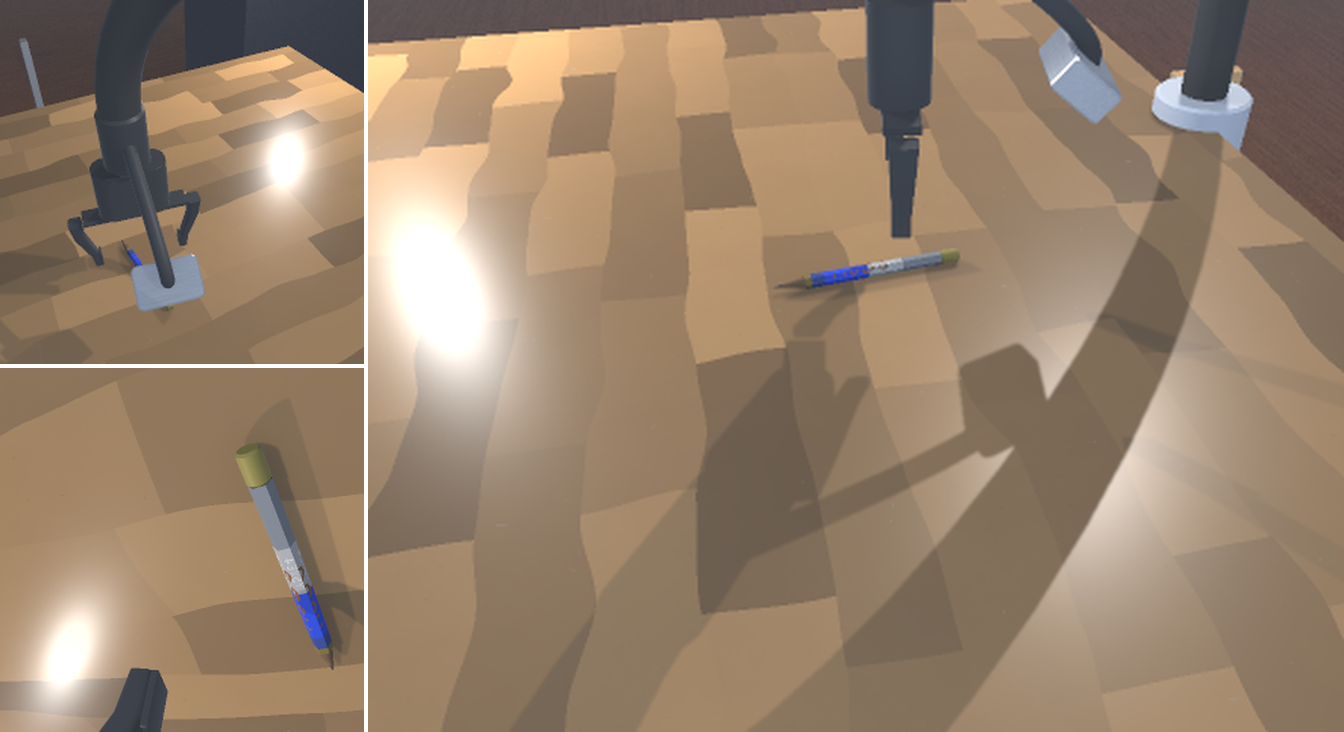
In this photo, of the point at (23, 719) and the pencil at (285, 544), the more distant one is the point at (23, 719).
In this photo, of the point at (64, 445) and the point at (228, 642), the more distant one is the point at (228, 642).
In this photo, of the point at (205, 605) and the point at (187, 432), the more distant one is the point at (205, 605).
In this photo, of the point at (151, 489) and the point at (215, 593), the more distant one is the point at (215, 593).
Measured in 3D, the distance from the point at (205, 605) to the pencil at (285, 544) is 0.062 m.
